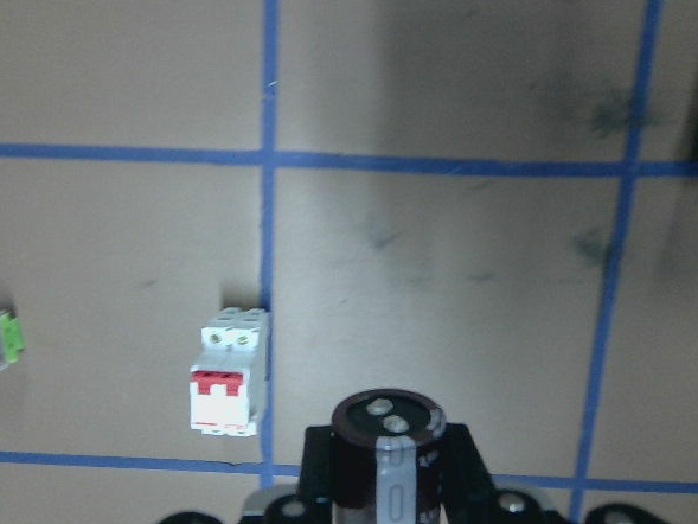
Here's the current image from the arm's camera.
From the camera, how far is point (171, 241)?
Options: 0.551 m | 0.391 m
0.391 m
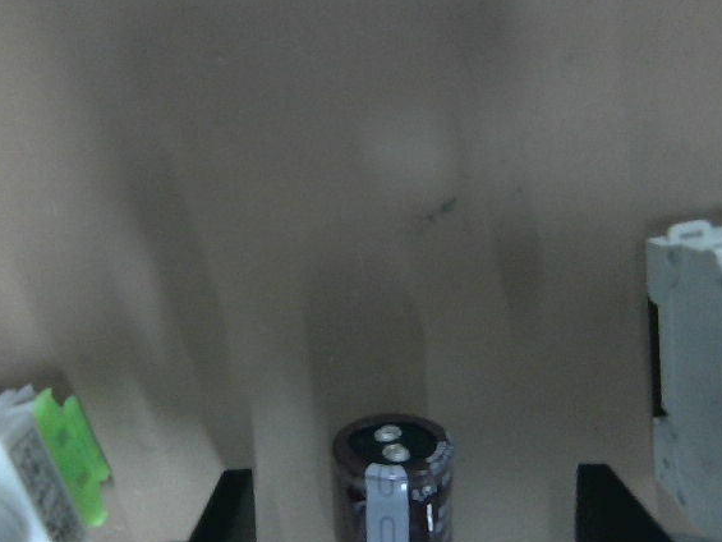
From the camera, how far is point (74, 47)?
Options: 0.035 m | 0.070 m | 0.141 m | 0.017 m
0.141 m
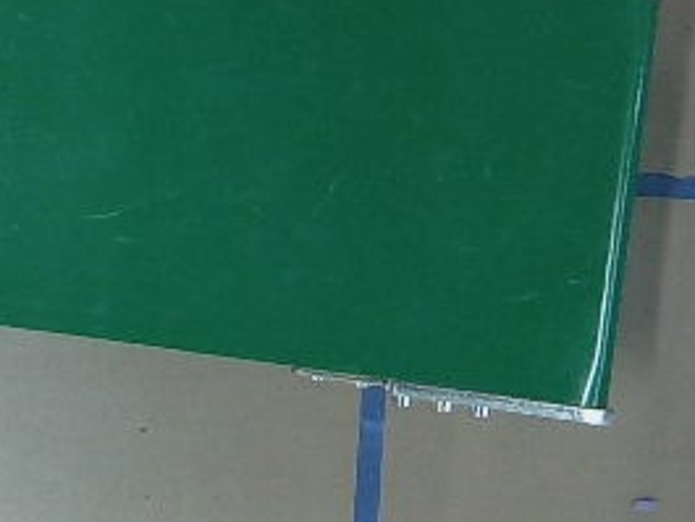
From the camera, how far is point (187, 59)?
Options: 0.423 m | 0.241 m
0.423 m
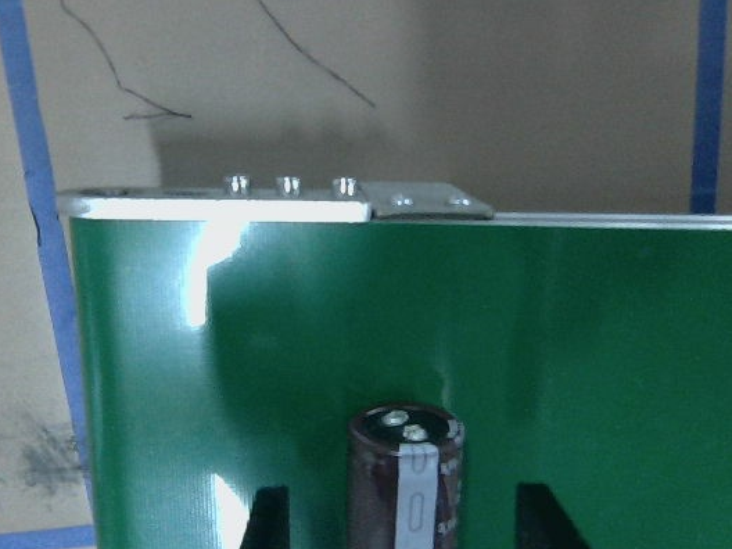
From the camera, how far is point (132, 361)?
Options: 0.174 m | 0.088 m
0.174 m
